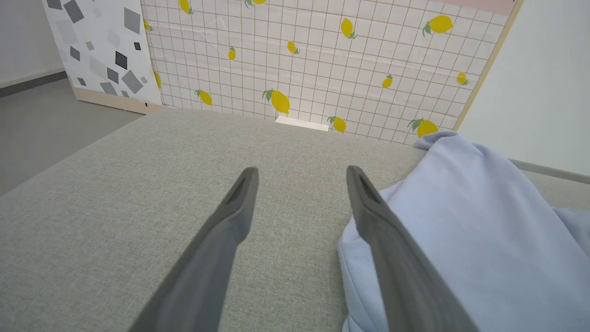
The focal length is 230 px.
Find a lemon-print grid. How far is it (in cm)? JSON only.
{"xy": [341, 91], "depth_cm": 85.9}
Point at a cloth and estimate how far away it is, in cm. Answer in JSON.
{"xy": [504, 246], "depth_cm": 21.7}
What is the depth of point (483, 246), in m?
0.217
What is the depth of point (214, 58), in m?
0.896
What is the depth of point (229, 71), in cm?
91.2
